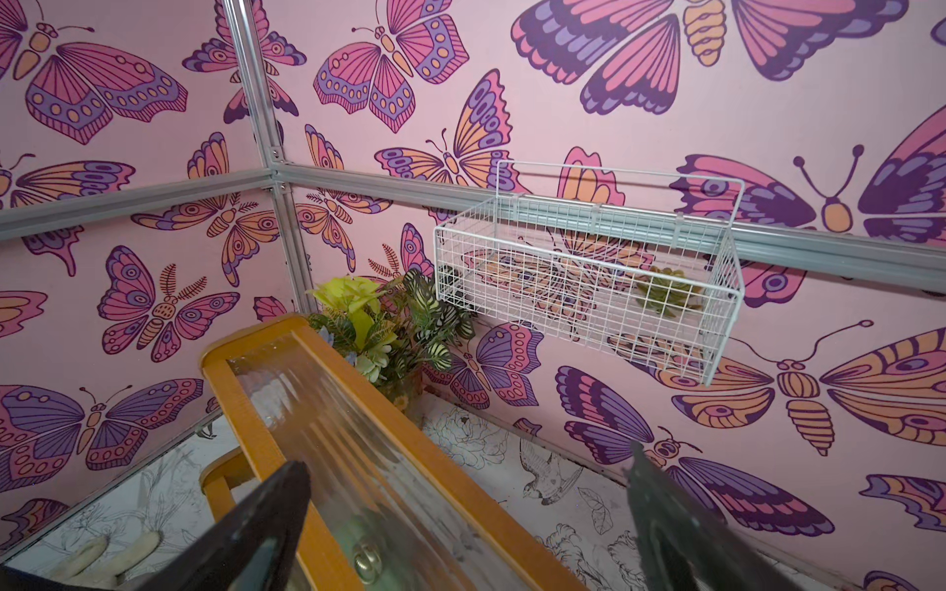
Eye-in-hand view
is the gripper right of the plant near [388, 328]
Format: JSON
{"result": true}
